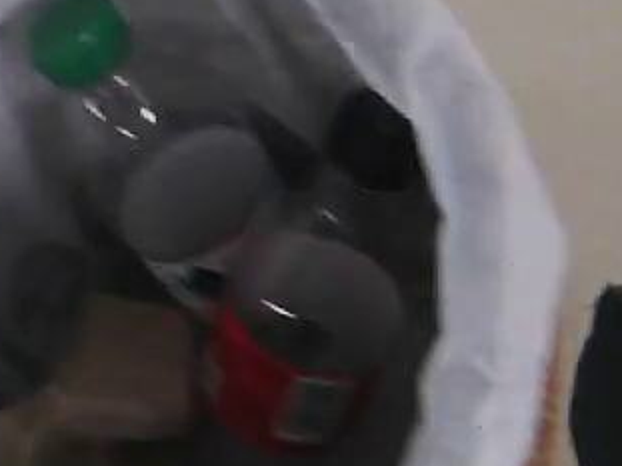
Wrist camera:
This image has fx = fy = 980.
the point at (175, 145) vs the point at (607, 177) nearer = the point at (175, 145)
the point at (93, 49) range from camera = 0.28 meters
the point at (233, 93) distance from the point at (585, 379) = 0.25 meters
the point at (233, 93) depth = 0.34 meters
camera-to-point at (263, 91) distance = 0.34 meters
the point at (93, 49) to the point at (607, 177) straight line = 0.26 meters
point-to-point distance the point at (223, 53)–the point at (175, 145) = 0.04 meters
which nearer the point at (585, 379) or the point at (223, 53) = the point at (585, 379)
